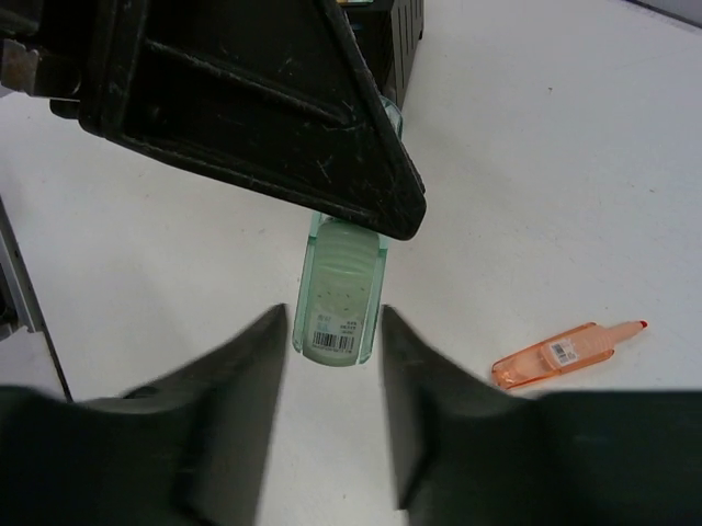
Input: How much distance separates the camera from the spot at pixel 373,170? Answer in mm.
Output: 115
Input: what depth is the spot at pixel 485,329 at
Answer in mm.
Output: 323
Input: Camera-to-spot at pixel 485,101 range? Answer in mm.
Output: 449
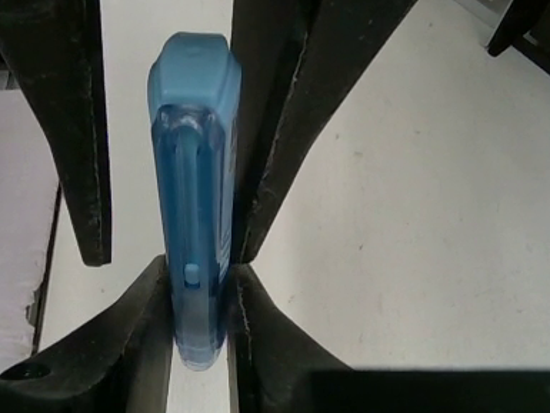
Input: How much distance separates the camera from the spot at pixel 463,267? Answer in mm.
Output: 358
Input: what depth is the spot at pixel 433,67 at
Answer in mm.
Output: 417
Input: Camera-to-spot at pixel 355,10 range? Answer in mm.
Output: 84
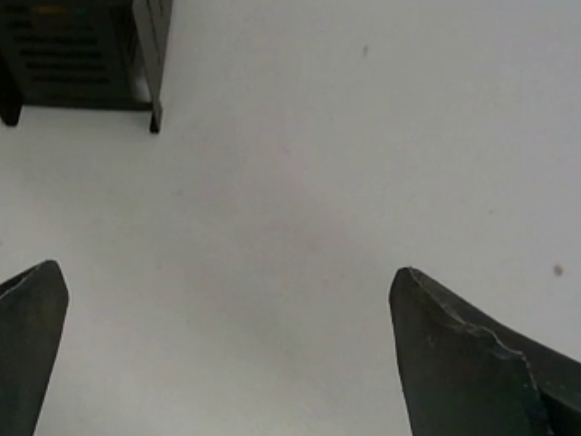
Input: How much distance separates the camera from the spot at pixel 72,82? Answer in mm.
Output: 424
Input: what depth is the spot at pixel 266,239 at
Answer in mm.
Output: 434
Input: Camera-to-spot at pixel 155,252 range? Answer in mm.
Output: 425
